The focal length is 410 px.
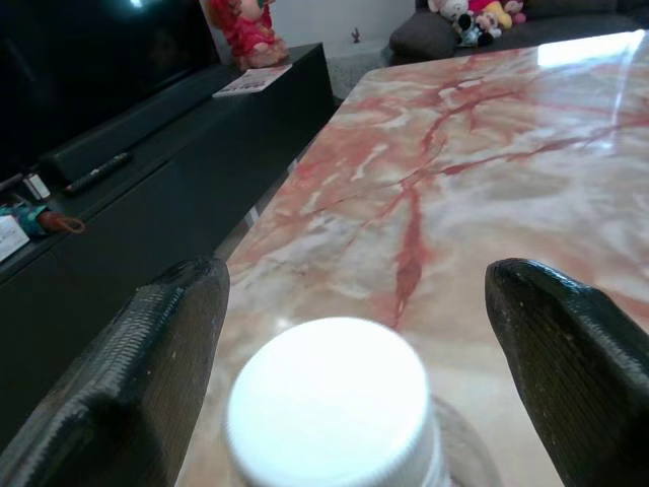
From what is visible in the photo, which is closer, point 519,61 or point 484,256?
point 484,256

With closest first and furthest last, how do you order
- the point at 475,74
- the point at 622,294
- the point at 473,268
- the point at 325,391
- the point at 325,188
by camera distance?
1. the point at 325,391
2. the point at 622,294
3. the point at 473,268
4. the point at 325,188
5. the point at 475,74

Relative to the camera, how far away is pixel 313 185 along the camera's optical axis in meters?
0.409

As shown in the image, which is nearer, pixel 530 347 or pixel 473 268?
pixel 530 347

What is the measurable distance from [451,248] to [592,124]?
0.219 meters

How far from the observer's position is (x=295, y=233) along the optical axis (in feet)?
1.129

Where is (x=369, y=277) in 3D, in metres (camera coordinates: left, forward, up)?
(-0.030, 0.277, -0.024)

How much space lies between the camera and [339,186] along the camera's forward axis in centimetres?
39.4

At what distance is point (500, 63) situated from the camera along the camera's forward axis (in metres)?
0.574

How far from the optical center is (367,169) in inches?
16.03

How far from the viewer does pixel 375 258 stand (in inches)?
11.53

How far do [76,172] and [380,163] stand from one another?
2.825ft

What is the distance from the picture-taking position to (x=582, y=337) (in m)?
0.065

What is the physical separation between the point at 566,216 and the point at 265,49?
1488mm

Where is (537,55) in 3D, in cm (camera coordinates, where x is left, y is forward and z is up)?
(-29.7, 56.6, 26.1)

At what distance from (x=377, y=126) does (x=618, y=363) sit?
0.460 meters

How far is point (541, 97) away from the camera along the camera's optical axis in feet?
1.471

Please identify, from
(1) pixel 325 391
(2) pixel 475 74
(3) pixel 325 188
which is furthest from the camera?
(2) pixel 475 74

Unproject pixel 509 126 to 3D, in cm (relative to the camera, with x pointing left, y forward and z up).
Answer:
(-18.6, 41.2, 11.7)

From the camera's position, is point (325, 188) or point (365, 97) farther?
point (365, 97)

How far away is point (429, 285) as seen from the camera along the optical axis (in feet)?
0.843

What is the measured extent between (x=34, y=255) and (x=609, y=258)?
0.926 m

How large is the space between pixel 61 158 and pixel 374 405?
42.88 inches
